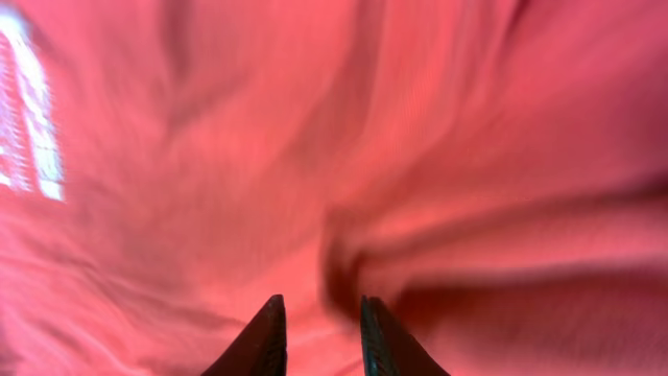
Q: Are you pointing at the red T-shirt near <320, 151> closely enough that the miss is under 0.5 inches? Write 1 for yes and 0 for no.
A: 0
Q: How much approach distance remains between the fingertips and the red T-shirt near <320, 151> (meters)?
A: 0.070 meters forward.
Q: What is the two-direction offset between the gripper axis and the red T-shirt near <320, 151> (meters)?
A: 0.005 meters left, 0.024 meters up.
